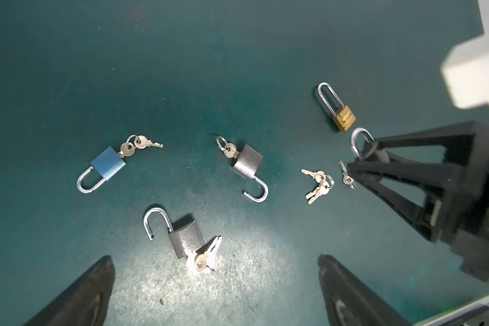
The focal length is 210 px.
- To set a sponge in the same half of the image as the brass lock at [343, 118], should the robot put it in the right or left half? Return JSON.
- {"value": "right"}
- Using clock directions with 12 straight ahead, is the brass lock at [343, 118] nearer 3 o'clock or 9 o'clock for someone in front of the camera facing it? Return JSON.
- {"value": "9 o'clock"}
